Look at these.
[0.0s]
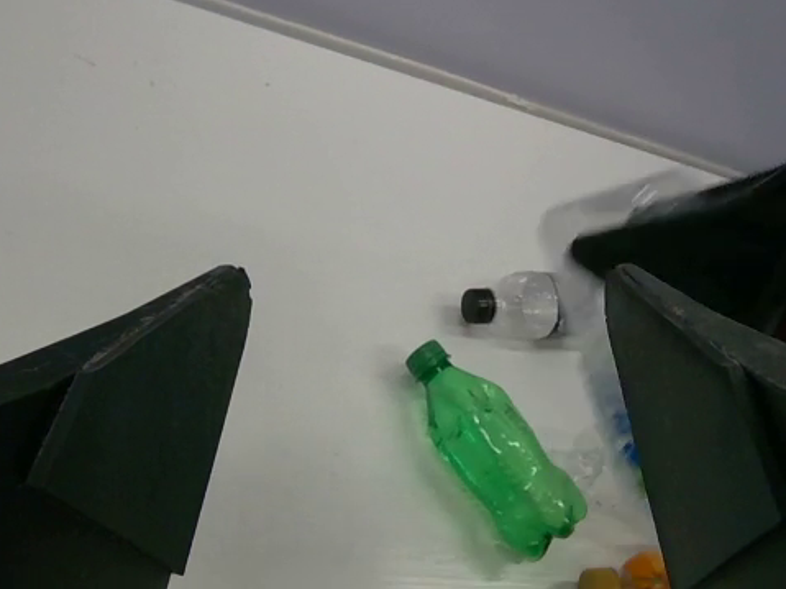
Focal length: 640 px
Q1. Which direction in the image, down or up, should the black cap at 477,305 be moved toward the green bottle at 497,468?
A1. down

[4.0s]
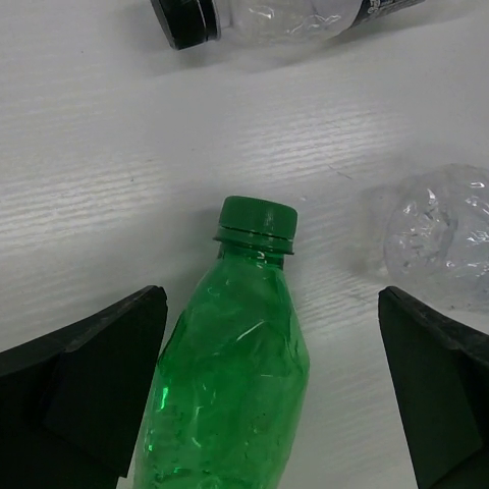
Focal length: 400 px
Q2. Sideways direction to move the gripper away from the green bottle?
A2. right

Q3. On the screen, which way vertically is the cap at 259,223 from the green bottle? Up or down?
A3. up

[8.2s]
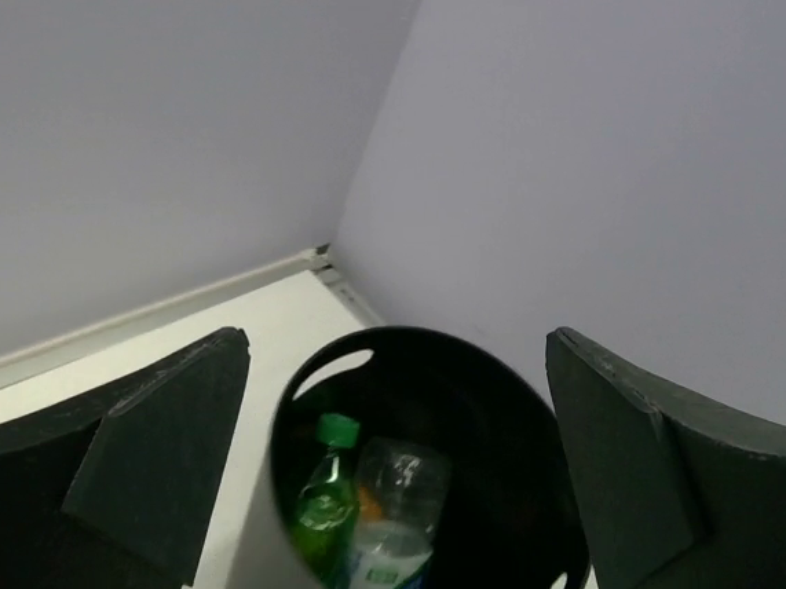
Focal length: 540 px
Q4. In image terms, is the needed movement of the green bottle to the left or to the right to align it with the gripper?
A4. right

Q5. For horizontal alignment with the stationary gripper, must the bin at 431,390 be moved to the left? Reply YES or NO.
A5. YES

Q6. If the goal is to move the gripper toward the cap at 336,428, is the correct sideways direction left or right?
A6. left

